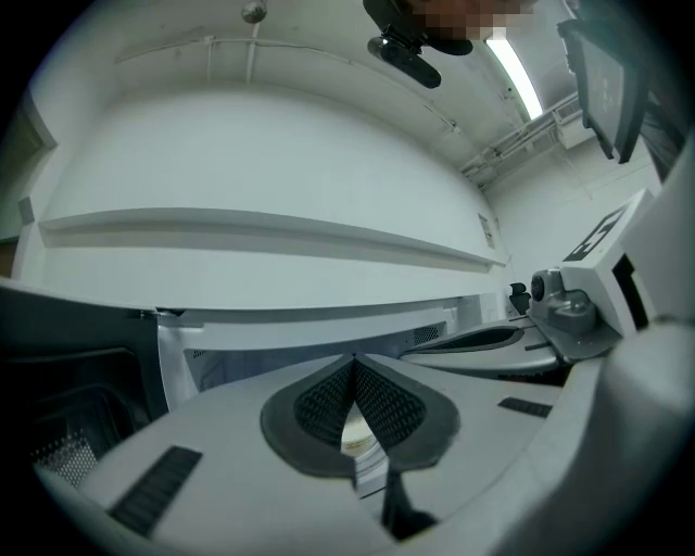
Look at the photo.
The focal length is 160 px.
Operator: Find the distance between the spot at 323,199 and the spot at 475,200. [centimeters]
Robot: 246.7 cm
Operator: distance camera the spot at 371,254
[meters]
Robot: 1.093 m
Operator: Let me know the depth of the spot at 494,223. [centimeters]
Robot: 228.5 cm
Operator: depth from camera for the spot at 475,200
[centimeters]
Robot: 201.1 cm
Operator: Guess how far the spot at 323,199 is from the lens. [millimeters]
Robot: 854 mm
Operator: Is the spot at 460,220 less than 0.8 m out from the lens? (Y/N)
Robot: N
